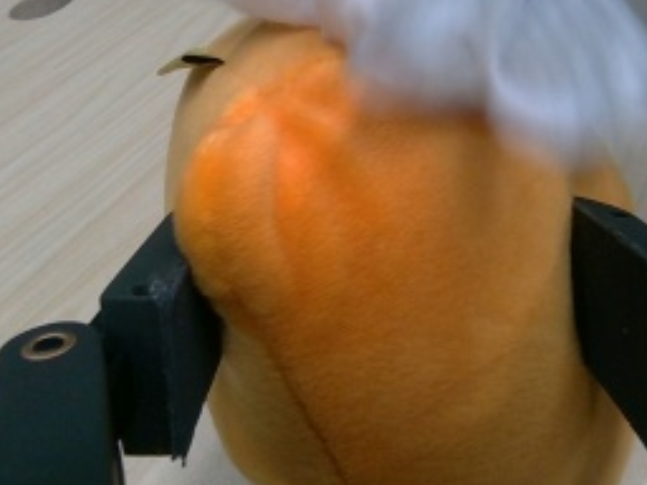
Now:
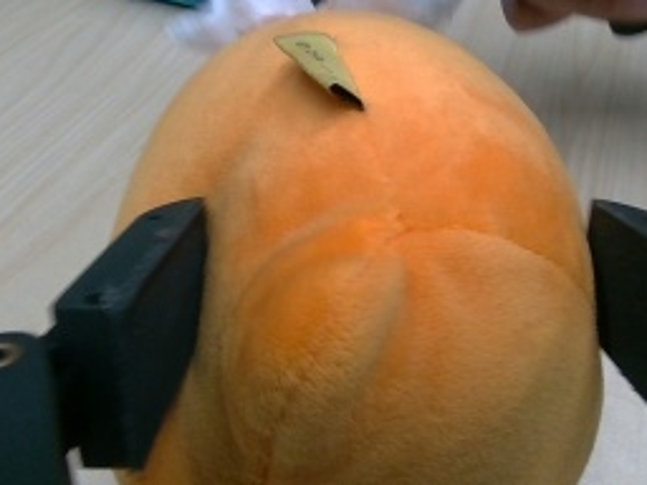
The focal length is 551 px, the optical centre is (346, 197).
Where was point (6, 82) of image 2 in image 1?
[128, 66]
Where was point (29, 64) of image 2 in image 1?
[149, 49]
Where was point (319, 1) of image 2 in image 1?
hidden
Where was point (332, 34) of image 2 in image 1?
moved
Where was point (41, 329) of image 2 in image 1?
hidden
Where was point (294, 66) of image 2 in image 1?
moved
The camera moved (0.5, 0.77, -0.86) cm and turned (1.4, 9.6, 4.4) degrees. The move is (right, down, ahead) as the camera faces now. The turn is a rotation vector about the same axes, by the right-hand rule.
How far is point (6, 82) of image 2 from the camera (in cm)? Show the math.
Match in image 1: (128, 66)
Lens distortion: small
Corrected for the turn = (128, 66) rotated by (-1.4, -9.6, -4.4) degrees = (4, 91)
Parallax in y = 91 − 82 = 9 px, too small to triangulate
Depth ≈ 31.6 cm
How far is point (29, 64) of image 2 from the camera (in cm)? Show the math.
Match in image 1: (149, 49)
Lens distortion: small
Corrected for the turn = (149, 49) rotated by (-1.4, -9.6, -4.4) degrees = (27, 72)
Parallax in y = 72 − 64 = 8 px, too small to triangulate
Depth ≈ 32.8 cm
